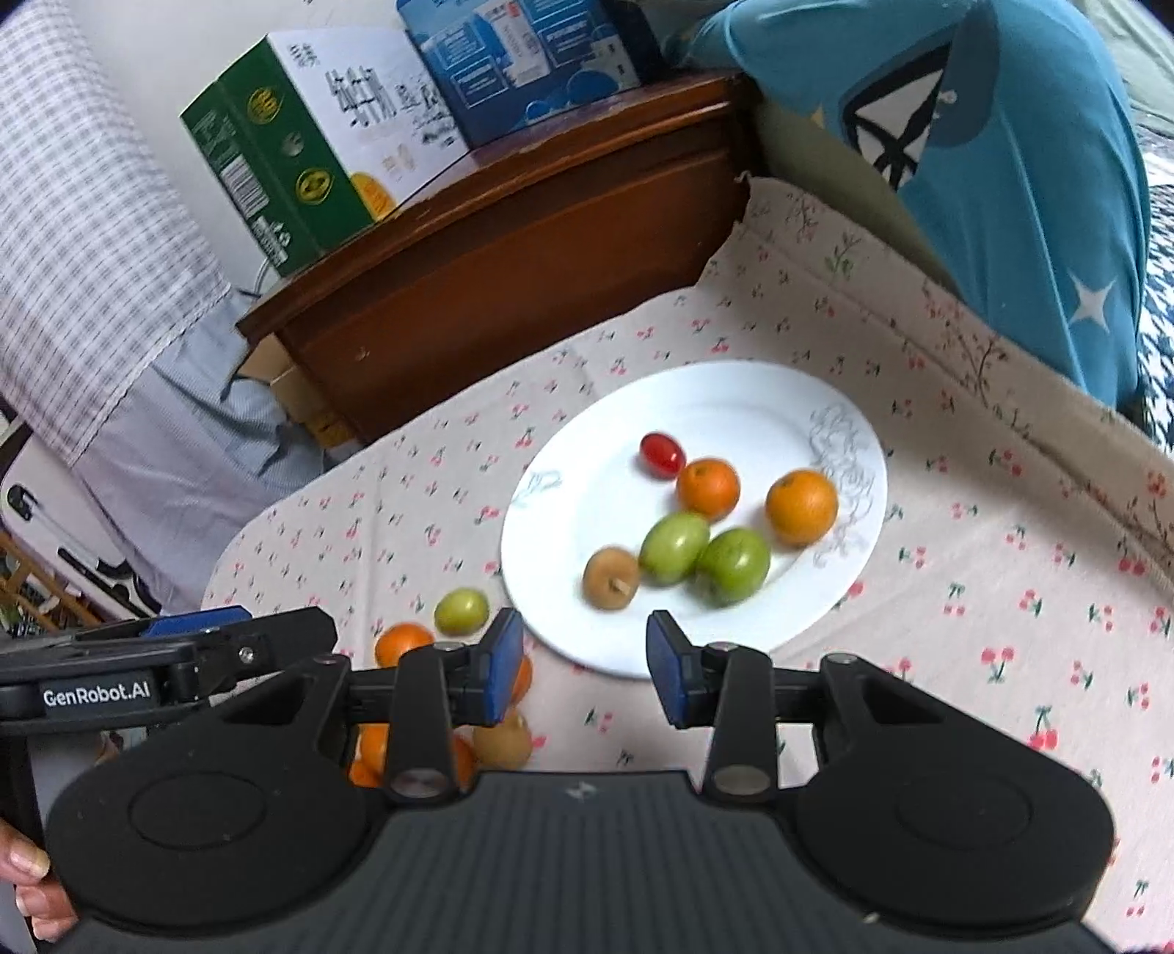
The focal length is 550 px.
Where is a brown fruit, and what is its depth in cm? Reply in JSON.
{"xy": [613, 571], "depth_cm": 24.2}
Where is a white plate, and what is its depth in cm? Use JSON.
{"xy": [585, 494], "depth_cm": 31.7}
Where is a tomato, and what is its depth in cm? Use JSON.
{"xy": [662, 455], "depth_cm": 29.3}
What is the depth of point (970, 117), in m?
0.124
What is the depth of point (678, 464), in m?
0.290
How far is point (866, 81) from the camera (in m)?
0.175
